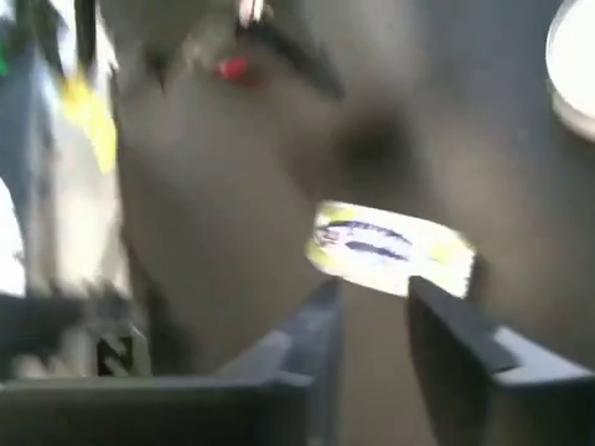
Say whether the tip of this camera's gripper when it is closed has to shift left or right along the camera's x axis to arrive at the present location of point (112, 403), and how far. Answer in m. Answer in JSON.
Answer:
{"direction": "left", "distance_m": 0.037}

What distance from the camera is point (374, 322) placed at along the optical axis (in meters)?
0.262

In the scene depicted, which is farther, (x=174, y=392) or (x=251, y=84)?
(x=251, y=84)

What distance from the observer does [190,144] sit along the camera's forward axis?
39.1 cm

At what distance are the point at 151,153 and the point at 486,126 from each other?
1.037ft

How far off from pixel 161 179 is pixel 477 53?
29.8 centimetres

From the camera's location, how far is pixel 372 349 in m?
0.259

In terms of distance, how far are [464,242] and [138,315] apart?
28.3cm

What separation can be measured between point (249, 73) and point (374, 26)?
0.398 feet

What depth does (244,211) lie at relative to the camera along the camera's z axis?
13.38 inches

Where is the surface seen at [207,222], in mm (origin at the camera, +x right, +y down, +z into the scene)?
(-77, -1, 359)

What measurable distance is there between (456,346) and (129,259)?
0.384m

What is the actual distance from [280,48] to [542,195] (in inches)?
6.86

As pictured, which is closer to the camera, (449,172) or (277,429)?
(277,429)

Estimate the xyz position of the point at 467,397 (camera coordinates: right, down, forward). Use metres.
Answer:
(0.028, 0.029, 0.064)

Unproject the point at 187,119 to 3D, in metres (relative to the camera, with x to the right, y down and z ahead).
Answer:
(-0.105, -0.100, 0.400)

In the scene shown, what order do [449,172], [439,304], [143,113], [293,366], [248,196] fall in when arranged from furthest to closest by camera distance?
[143,113] > [248,196] > [449,172] > [439,304] > [293,366]

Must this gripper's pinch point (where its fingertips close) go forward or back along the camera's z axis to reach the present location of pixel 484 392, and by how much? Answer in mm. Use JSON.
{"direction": "back", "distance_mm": 49}

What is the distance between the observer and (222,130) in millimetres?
372

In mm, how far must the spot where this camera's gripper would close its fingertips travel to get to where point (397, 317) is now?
159

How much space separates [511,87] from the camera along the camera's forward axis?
0.245 metres

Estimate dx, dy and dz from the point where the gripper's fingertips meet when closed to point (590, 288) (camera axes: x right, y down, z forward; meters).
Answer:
(0.138, 0.017, 0.094)

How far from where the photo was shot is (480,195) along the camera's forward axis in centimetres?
24.2

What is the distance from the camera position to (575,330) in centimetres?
20.2

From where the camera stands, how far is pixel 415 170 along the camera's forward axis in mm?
268

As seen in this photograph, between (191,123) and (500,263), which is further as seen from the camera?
(191,123)

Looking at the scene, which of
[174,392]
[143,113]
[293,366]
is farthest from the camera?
[143,113]
